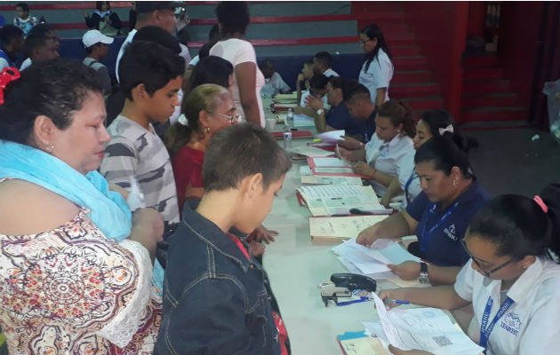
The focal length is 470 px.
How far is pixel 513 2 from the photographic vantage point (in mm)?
7496

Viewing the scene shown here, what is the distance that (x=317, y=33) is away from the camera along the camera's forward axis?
28.7ft

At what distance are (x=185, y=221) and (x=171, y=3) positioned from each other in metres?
2.20

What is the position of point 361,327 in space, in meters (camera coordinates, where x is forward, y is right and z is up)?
(1.56, 0.27, -0.49)

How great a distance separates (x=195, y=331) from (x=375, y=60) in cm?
451

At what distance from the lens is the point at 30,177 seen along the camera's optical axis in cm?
102

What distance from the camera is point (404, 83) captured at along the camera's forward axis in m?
7.59

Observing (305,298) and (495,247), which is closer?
(495,247)

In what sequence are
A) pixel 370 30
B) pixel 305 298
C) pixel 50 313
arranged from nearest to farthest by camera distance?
pixel 50 313 → pixel 305 298 → pixel 370 30

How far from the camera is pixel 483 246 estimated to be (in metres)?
1.45

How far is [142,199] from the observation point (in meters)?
1.68

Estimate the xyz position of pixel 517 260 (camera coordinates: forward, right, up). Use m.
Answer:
(1.43, 0.72, -0.25)

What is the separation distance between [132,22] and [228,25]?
5.38 m

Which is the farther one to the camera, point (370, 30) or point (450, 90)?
point (450, 90)

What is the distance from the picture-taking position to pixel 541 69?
6.90m

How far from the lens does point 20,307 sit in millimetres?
1026

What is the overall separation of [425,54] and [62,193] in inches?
302

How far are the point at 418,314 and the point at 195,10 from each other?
833cm

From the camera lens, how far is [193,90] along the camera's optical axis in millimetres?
2209

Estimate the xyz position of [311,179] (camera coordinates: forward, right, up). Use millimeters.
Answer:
(2865, 191, -13)

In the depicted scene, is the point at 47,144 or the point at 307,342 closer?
the point at 47,144

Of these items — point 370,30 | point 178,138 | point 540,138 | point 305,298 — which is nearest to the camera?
point 305,298

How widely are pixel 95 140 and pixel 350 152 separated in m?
2.33
